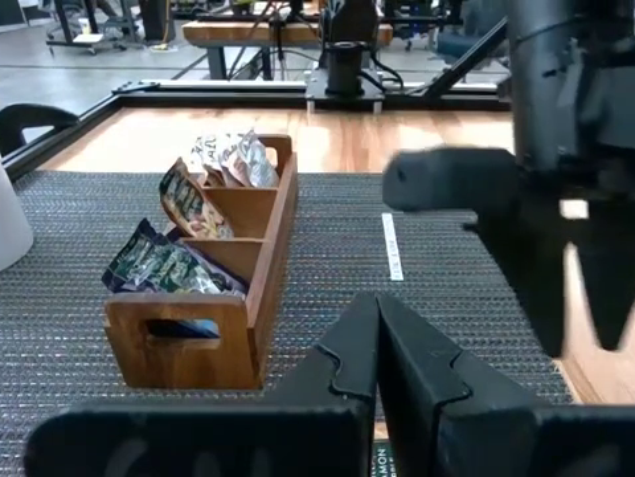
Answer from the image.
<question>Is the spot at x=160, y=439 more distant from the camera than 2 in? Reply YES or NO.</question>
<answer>NO</answer>
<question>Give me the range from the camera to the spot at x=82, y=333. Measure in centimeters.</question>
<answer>29.6</answer>
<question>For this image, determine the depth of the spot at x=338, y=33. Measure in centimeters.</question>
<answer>63.1</answer>
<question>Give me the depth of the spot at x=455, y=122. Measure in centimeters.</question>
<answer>65.3</answer>
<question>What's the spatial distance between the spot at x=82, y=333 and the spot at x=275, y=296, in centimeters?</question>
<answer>13.1</answer>
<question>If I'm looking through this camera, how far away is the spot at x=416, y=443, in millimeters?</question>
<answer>69</answer>
